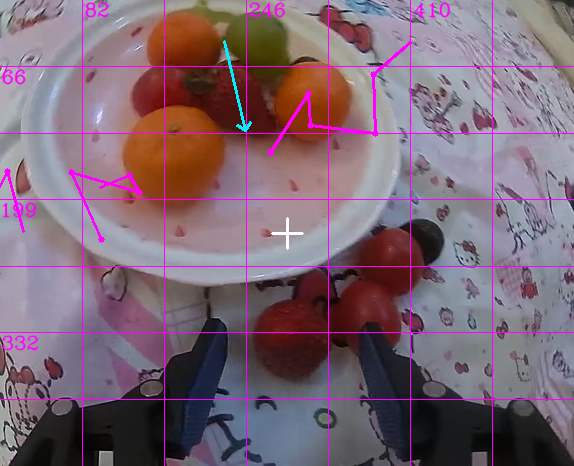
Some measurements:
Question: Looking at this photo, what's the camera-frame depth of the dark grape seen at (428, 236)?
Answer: roughly 0.151 m

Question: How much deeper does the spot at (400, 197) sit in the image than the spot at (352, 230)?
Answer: roughly 0.042 m

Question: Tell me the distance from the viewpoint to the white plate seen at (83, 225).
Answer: roughly 0.099 m

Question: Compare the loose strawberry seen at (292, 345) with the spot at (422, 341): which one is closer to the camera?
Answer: the loose strawberry seen at (292, 345)

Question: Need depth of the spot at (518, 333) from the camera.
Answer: roughly 0.151 m

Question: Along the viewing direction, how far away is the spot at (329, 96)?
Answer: roughly 0.147 m

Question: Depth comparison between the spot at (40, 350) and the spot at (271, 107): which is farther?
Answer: the spot at (271, 107)

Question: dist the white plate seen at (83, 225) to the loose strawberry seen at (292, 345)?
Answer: roughly 0.089 m

